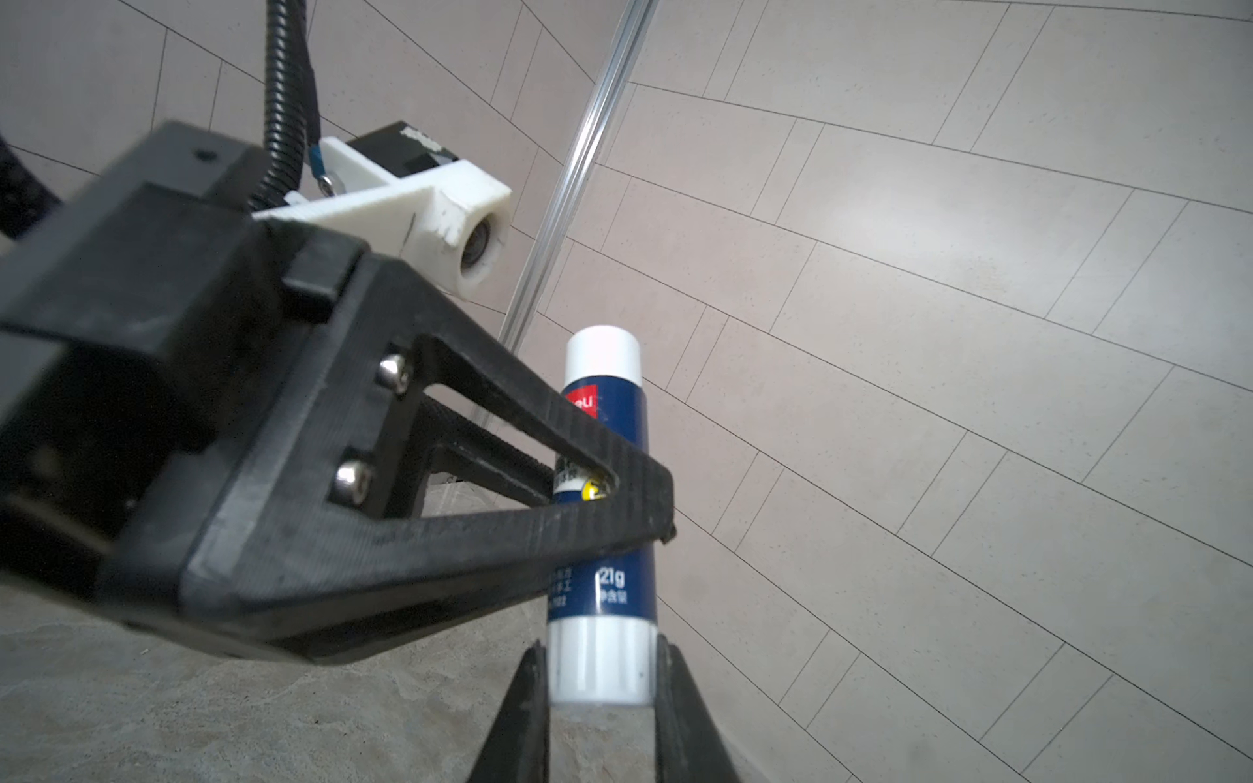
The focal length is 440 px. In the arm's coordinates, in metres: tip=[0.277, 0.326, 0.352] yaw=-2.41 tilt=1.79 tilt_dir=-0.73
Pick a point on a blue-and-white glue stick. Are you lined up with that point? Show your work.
Blue-and-white glue stick: pixel (602, 594)
Spot straight below the gripper: (598, 674)
Error right in the picture ≈ -0.006 m
Error up in the picture ≈ 0.003 m
Picture right, in the arm's axes = (cos(yaw), sin(yaw)) = (cos(-2.41), sin(-2.41)) = (-0.744, -0.668)
Picture up, in the arm's axes = (-sin(yaw), cos(yaw)) = (0.668, -0.744)
Move = error right × picture right + error up × picture up = -0.006 × (-0.744, -0.668) + 0.003 × (0.668, -0.744) = (0.006, 0.002) m
New position = tip + move = (0.277, 0.326) + (0.006, 0.002) = (0.283, 0.328) m
Distance to move = √(0.006² + 0.002²) = 0.006 m
Lined up (within 0.02 m)? 0.006 < 0.02, so yes
